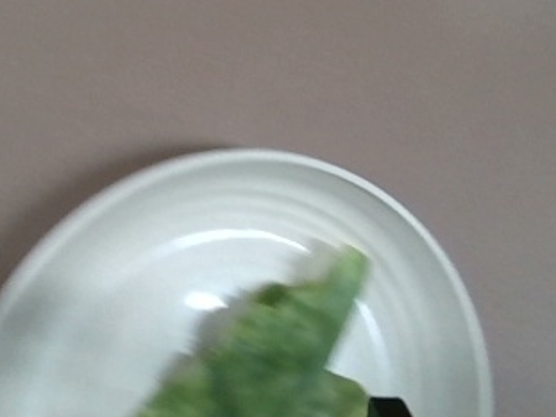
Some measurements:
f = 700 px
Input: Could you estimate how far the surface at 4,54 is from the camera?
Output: 22.8 centimeters
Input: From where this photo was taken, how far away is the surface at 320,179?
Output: 25.8 centimeters
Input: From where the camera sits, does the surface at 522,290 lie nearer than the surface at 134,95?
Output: no
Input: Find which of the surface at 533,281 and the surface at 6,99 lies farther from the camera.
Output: the surface at 533,281
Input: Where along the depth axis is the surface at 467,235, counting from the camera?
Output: 31.0 centimeters
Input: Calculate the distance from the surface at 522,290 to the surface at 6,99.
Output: 23.5 centimeters
